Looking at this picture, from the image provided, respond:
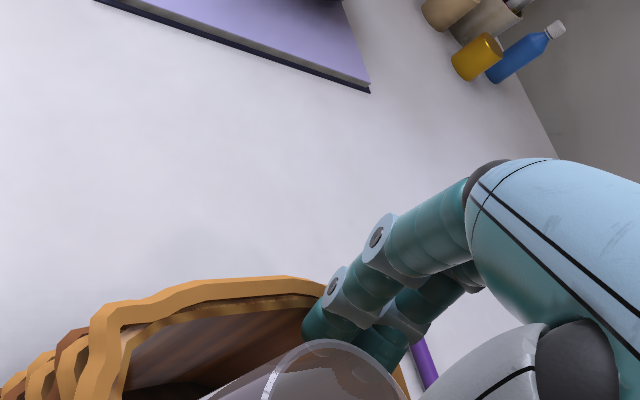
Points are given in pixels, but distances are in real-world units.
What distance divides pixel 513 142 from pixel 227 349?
0.603 meters

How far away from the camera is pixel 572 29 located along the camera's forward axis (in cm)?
93.2

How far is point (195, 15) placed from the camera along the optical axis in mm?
425

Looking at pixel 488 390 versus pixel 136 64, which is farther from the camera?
pixel 136 64

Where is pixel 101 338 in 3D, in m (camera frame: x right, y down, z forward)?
(-0.060, 0.038, 0.167)

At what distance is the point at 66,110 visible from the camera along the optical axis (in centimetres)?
32.4

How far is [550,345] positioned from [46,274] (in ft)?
0.802

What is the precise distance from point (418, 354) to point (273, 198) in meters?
0.147

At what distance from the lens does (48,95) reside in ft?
1.051

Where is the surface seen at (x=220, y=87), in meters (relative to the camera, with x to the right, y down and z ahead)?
(-0.069, -0.078, 0.421)

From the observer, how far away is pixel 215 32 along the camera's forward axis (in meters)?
0.440

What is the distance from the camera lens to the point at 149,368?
0.792ft

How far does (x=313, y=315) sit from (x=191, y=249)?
13.8 centimetres

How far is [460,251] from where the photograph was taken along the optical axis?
15.8 cm

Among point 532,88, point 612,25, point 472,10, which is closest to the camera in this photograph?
point 472,10

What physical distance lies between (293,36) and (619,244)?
1.456 ft

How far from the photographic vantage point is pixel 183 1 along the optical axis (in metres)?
0.423

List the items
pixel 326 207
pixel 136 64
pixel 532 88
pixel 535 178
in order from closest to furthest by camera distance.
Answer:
1. pixel 535 178
2. pixel 136 64
3. pixel 326 207
4. pixel 532 88

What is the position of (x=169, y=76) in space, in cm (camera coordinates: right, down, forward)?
(-9.7, -7.9, 39.1)

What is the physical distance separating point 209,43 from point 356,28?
0.221m

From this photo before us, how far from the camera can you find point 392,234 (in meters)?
0.183

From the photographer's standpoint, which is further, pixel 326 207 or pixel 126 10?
pixel 326 207

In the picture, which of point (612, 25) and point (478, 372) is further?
point (612, 25)
